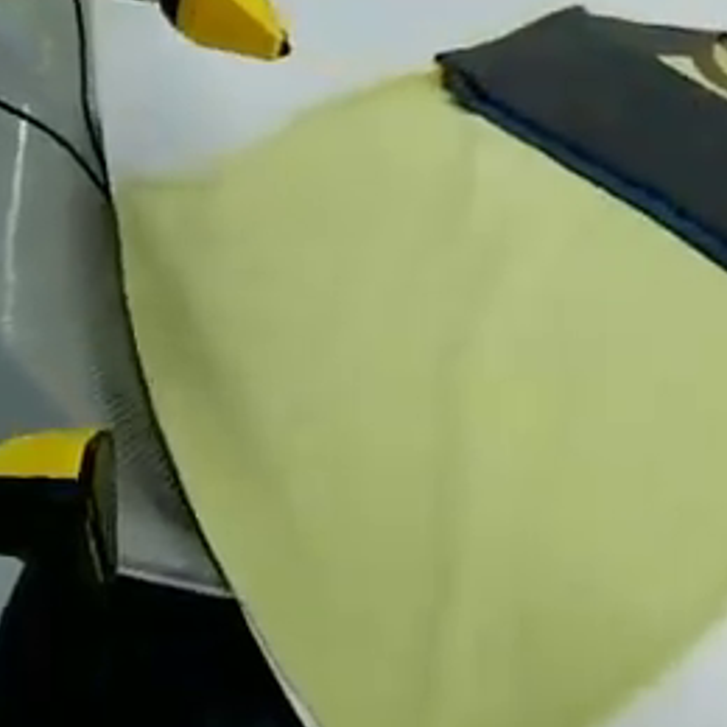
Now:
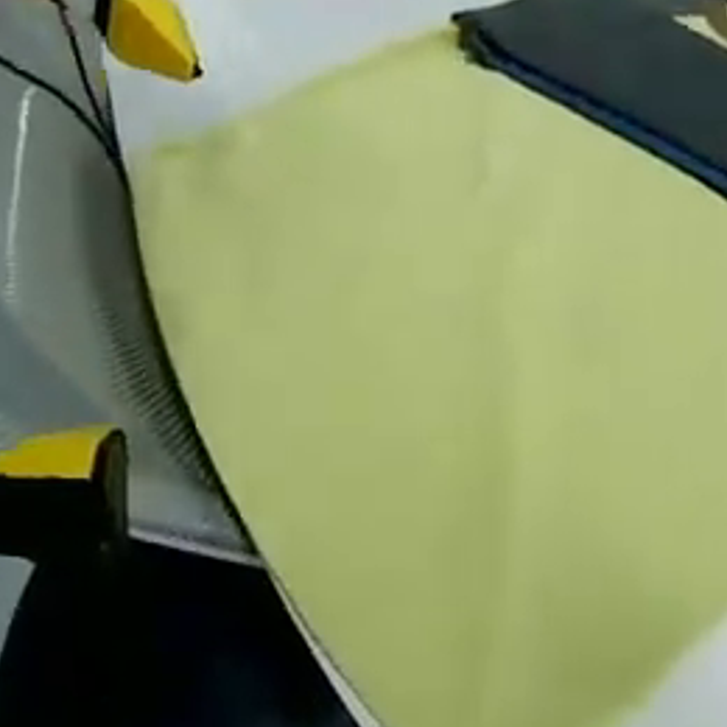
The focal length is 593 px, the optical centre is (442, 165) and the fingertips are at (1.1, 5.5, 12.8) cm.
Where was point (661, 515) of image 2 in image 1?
[624, 561]
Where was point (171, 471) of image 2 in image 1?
[151, 512]
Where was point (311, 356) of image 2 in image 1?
[286, 403]
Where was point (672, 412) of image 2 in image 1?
[634, 466]
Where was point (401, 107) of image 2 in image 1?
[381, 151]
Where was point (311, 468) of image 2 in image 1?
[282, 511]
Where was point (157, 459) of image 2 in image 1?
[138, 502]
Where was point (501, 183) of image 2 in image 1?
[478, 230]
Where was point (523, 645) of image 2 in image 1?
[482, 677]
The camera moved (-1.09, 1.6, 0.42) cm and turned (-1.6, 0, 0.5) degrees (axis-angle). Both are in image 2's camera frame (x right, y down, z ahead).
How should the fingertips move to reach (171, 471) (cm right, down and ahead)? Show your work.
In image 1: (151, 512)
Lens distortion: too large to triangulate
Depth: about 17.0 cm
Right of the camera: about -9.4 cm
Down from the camera: about 10.6 cm
From the fingertips = (right, down, depth) - fingertips = (-9.4, 10.6, 17.0) - (1.1, 5.5, 12.8) = (-10.5, 5.1, 4.2) cm
Would closing now pinch that exact spot? no
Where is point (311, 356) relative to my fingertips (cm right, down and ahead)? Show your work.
In image 1: (286, 403)
Lens distortion: too large to triangulate
Depth: about 21.5 cm
Right of the camera: about -5.0 cm
Down from the camera: about 7.3 cm
From the fingertips = (right, down, depth) - fingertips = (-5.0, 7.3, 21.5) - (1.1, 5.5, 12.8) = (-6.1, 1.8, 8.7) cm
Would closing now pinch that exact spot? no
